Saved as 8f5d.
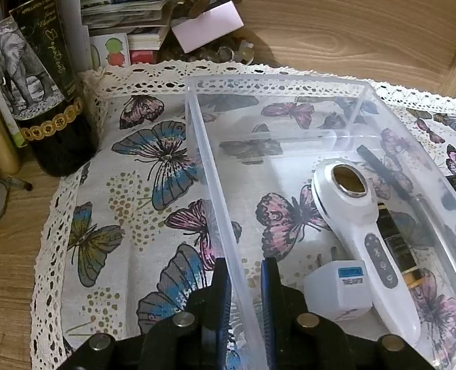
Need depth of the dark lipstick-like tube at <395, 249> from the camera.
17.3 cm
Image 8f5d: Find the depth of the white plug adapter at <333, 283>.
13.0 cm
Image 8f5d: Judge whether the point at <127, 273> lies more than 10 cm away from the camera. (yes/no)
yes
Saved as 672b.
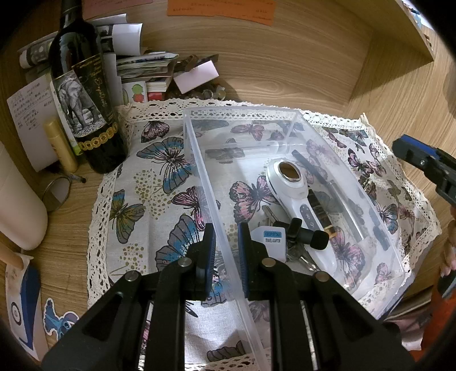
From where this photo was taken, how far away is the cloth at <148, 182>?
19.9 cm
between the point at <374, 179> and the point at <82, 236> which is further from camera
the point at <374, 179>
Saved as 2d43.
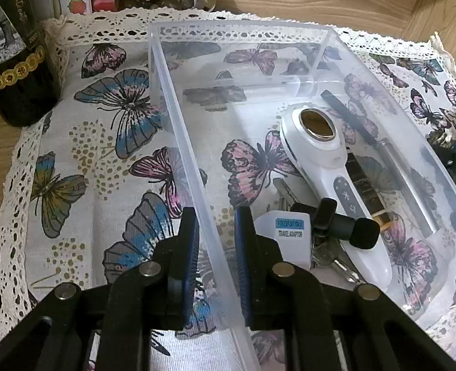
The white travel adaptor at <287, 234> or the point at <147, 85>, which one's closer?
the white travel adaptor at <287, 234>
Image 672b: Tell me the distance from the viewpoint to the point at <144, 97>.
21.6 cm
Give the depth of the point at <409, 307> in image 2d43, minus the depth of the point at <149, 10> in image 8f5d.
-3.8 cm
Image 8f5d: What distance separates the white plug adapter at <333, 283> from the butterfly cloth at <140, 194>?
15.4 cm
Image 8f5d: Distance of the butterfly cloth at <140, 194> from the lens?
20.9 cm
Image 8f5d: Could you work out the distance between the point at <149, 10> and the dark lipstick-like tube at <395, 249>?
28.2 cm
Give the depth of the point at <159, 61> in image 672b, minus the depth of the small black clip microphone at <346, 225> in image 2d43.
2.6 cm
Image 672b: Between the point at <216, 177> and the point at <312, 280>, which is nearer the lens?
the point at <312, 280>
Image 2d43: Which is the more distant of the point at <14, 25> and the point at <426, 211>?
the point at <426, 211>
